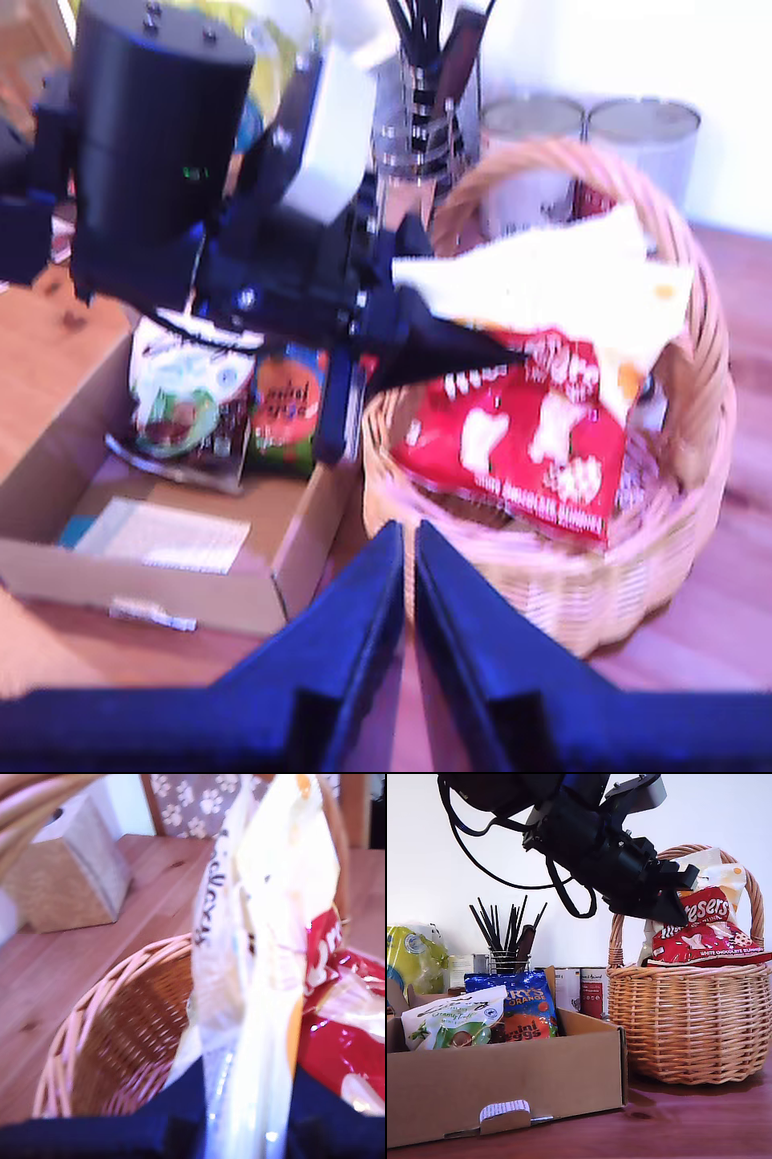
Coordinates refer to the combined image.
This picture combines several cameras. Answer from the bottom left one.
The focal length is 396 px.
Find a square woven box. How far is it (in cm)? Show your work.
Pixel: (66, 869)
Edges: (15, 901), (116, 848)
Span in the image = sqrt((116 - 15)^2 + (901 - 848)^2) = 114 px
Real span ≈ 13.4 cm
Distance from the camera = focal length * real span / span in the image = 396 * 13.4 / 114 = 46.5 cm
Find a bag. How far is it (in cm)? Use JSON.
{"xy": [259, 948], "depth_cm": 9.1}
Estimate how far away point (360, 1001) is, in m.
0.142
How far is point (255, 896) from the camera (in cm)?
9.7
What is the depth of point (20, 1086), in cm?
35.3
